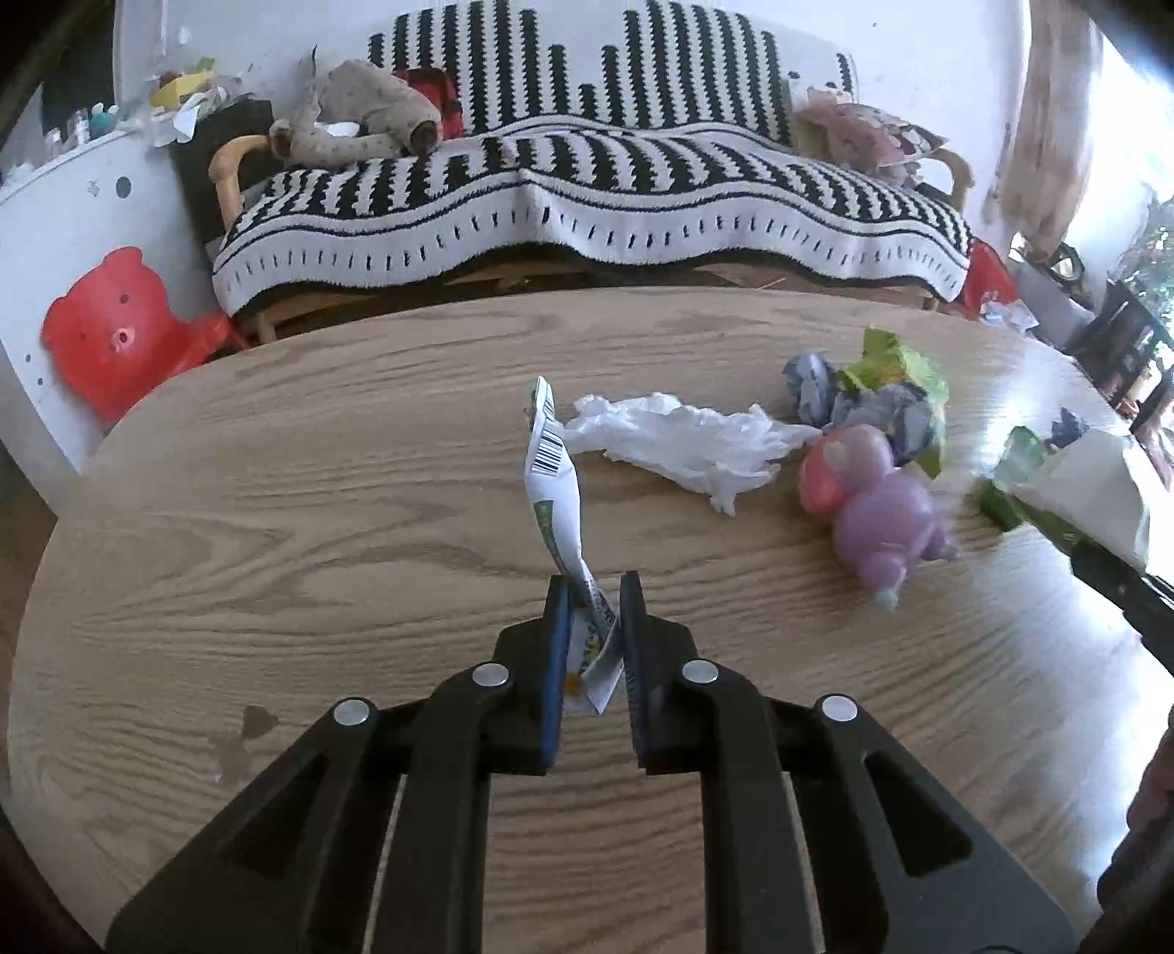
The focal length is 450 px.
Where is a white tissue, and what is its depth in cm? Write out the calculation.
Location: (711, 452)
Opposite edges: (582, 397), (777, 473)
Size in pixels = √((777 − 582)² + (473 − 397)²) = 209 px
Actual size ≈ 8.8 cm
Distance = focal length × actual size ÷ size in pixels = 450 × 8.8 ÷ 209 = 18.9 cm
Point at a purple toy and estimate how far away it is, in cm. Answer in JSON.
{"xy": [886, 528], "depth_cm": 14.0}
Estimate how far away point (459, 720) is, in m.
0.062
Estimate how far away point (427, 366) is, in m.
0.253
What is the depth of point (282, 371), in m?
0.258
